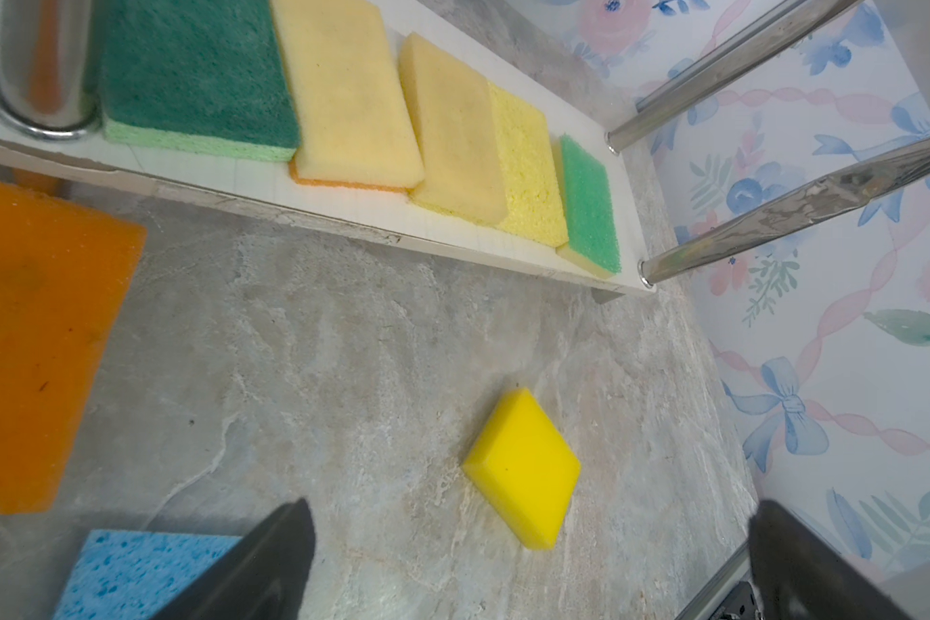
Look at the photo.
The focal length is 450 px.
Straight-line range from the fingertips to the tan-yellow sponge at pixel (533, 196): 287 millimeters.
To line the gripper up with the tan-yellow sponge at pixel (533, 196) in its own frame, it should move 7 millimeters to the right and 29 millimeters down.
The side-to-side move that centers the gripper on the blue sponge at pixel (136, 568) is 156 millimeters to the left.
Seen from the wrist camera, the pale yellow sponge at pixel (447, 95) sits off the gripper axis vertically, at 45 millimeters up.
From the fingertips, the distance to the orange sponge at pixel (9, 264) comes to 232 millimeters.
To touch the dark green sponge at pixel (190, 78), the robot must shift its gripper 141 millimeters to the left, 68 millimeters up and 146 millimeters forward.
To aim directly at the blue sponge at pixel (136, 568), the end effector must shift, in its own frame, down.
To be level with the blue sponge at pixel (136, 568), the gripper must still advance 53 millimeters.
